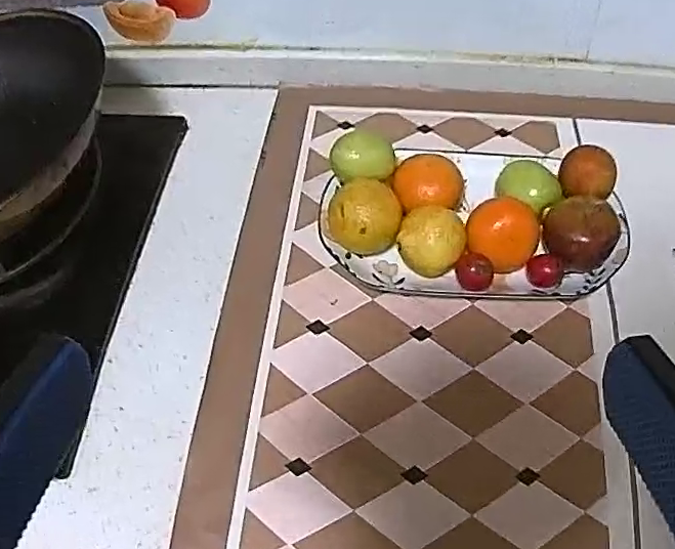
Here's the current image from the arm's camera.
1. Can you tell how far the spot at (436, 270) is from the camera? A rough figure will do. Use a full sentence.
The spot at (436, 270) is at a depth of 49 cm.
2. need distance the spot at (48, 442) to the spot at (292, 294)
A rough figure will do. Use a full sentence.
Measured in 3D, the distance from the spot at (48, 442) to the spot at (292, 294) is 43 cm.
3. Camera distance of the spot at (461, 194)? A rough figure will do. Use a full sentence.
By my estimate, the spot at (461, 194) is 54 cm from the camera.
4. Need to know the nearer one: the spot at (292, 294) or the spot at (48, 442). Use a full sentence.
Comparing the spot at (292, 294) and the spot at (48, 442), the smaller distance from the camera belongs to the spot at (48, 442).
5. What depth would a depth sensor at the camera report for the spot at (478, 251)? A rough figure will do. Use a full sentence.
The depth of the spot at (478, 251) is 50 cm.
6. Calculate the distance from the spot at (478, 251) to the spot at (31, 332). A rough figure will do. Use a full sentence.
The real-world distance between the spot at (478, 251) and the spot at (31, 332) is approximately 39 cm.
7. Where along the depth axis is the spot at (31, 332), counting from the camera? A rough figure will do. Use a full sentence.
Relative to the camera, the spot at (31, 332) sits at a depth of 51 cm.
8. Please tell me the depth of the spot at (7, 129) as seen from the camera. A rough figure will do. Use a full sentence.
The depth of the spot at (7, 129) is 56 cm.
